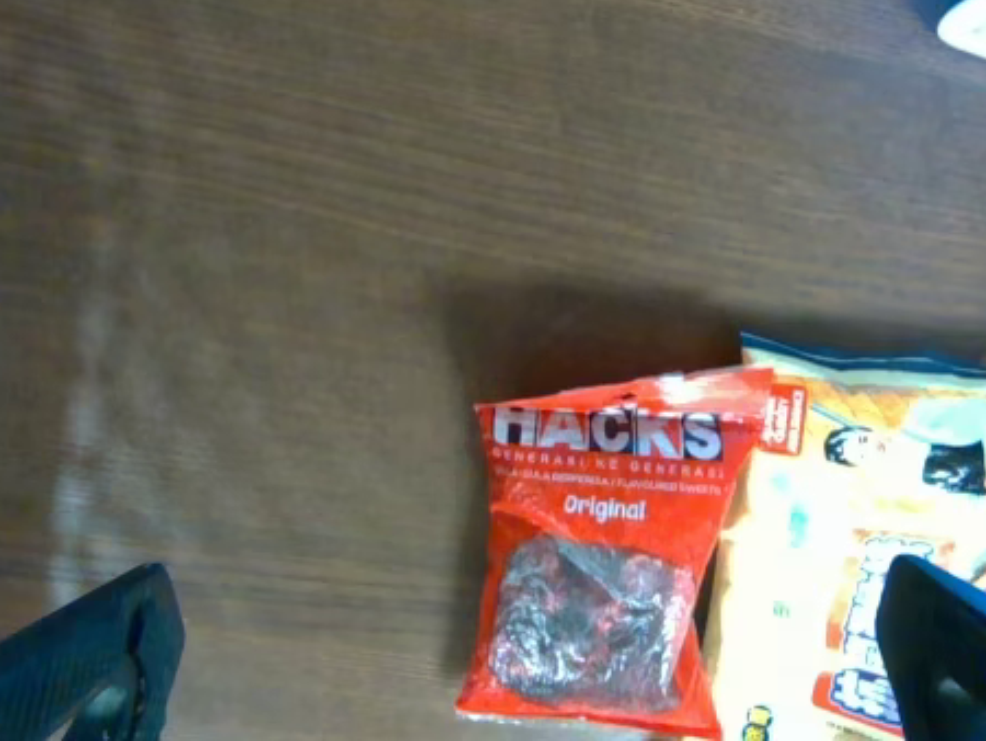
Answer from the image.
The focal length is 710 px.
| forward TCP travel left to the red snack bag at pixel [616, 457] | 16 centimetres. |
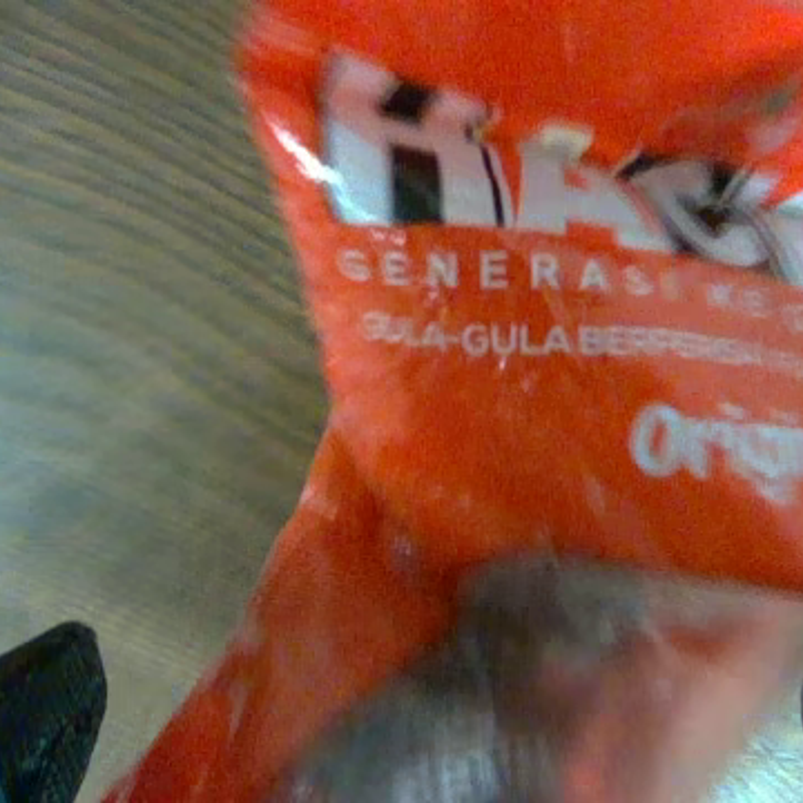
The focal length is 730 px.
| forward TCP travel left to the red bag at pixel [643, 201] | 5 centimetres. |
